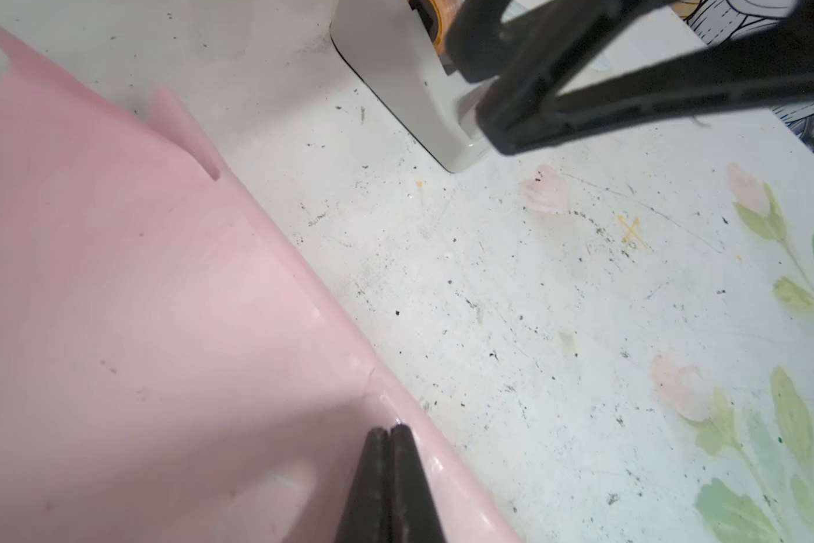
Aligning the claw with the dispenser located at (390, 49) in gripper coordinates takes 0.003 m right and 0.073 m up.
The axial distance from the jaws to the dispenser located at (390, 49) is 0.169 m.
